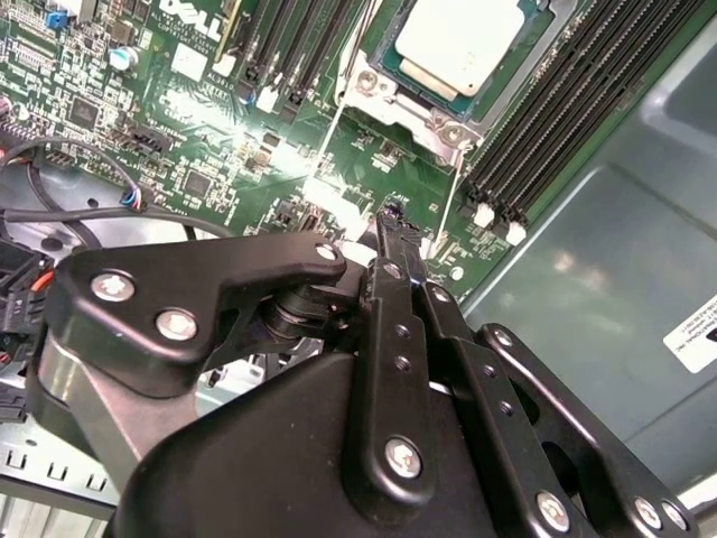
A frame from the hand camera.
1. How far does the camera sit from pixel (494, 113)? Roughly is fine. Spell it out.
Eight inches
2. Tell me the distance from the viewpoint to pixel (486, 504). Roughly is fine. Spell it out.
Three inches
3. Say which is more distant from the camera: pixel (391, 378) or pixel (87, 184).
Pixel (87, 184)
